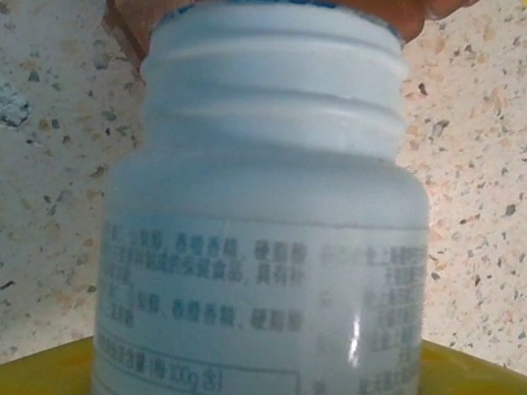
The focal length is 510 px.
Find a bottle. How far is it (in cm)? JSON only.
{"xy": [262, 270], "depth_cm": 5.3}
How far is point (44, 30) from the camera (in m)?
0.104
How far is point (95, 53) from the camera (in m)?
0.108
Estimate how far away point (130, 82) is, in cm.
11.1
